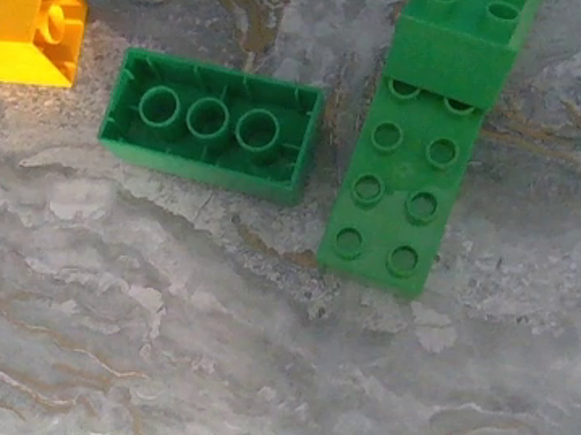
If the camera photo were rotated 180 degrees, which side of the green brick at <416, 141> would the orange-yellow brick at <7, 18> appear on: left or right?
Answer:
right
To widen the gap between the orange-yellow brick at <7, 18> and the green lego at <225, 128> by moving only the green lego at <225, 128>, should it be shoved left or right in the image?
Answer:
right
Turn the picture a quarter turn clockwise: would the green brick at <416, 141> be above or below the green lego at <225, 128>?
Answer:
below
